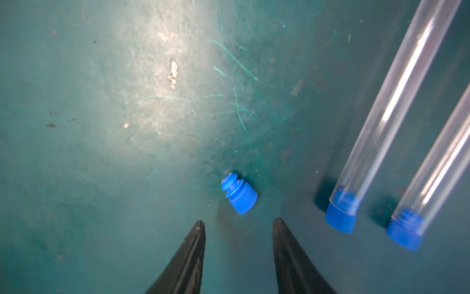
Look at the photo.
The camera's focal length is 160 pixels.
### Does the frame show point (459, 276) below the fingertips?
Yes.

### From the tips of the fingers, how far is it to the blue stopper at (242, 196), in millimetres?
About 19 mm from the blue stopper at (242, 196).

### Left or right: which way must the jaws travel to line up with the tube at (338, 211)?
I'd say right.

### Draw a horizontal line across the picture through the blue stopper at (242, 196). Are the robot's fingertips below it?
Yes.

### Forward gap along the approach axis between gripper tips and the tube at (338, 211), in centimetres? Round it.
About 1 cm.

